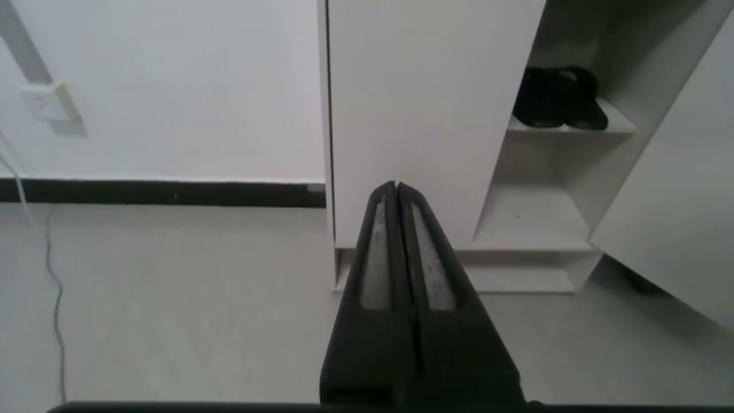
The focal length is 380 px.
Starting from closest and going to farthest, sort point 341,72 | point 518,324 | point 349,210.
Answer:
point 341,72 → point 349,210 → point 518,324

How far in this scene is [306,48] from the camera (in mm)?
716

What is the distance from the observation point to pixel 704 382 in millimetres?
690

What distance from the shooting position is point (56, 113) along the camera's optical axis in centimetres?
77.2

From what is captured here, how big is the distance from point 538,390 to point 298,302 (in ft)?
1.55

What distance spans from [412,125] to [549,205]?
1.405 ft

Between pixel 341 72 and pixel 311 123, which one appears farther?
pixel 311 123

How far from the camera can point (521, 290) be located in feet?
2.60

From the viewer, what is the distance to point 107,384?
647 mm

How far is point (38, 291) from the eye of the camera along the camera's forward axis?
0.78 meters

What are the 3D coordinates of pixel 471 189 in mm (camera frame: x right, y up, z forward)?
(166, 34, 602)

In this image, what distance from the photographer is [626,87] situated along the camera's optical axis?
640mm

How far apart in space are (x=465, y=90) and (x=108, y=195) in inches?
34.72

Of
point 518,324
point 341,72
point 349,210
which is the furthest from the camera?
point 518,324

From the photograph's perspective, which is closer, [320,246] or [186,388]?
[186,388]

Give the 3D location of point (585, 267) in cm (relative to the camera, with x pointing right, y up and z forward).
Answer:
(43.6, -11.3, 75.7)

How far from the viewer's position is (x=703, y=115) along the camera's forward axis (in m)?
0.50

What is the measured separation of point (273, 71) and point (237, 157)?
0.23 metres

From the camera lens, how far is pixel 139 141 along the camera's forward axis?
843 mm

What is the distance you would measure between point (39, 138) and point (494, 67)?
0.95m

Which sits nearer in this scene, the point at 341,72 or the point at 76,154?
the point at 341,72

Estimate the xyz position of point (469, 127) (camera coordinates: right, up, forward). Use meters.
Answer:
(0.142, 0.115, 0.526)

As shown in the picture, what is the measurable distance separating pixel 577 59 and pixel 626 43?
0.10 metres
